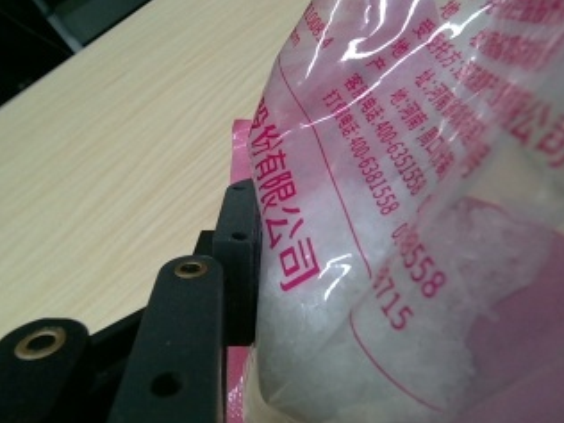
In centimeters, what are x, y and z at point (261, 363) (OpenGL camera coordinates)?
(-0.4, -3.2, -8.0)

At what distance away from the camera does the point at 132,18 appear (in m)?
0.424

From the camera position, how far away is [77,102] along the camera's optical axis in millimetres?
352

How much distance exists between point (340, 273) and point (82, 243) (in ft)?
0.680

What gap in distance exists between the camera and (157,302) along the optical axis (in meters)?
0.065

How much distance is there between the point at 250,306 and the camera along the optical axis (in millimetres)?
85

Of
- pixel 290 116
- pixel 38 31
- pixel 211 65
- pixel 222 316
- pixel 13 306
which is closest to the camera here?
pixel 222 316

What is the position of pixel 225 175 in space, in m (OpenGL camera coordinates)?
(-0.034, 0.021, -0.233)

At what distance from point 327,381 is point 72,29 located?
1.674 meters

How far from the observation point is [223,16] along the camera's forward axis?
1.162ft

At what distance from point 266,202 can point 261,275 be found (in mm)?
21

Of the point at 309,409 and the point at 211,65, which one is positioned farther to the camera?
the point at 211,65

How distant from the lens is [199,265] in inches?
3.03

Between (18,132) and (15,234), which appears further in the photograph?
(18,132)

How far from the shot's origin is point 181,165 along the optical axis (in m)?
0.252

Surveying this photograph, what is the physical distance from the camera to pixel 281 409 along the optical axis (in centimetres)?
7.7

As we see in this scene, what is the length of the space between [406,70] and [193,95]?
219 millimetres

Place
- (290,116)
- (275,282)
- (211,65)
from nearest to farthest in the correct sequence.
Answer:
(275,282) < (290,116) < (211,65)

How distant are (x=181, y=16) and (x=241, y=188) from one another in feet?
1.120

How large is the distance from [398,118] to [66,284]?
8.25 inches

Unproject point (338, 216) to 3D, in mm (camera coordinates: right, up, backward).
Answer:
(13, -1, -93)

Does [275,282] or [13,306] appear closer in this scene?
[275,282]

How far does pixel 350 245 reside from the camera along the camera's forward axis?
0.088 m
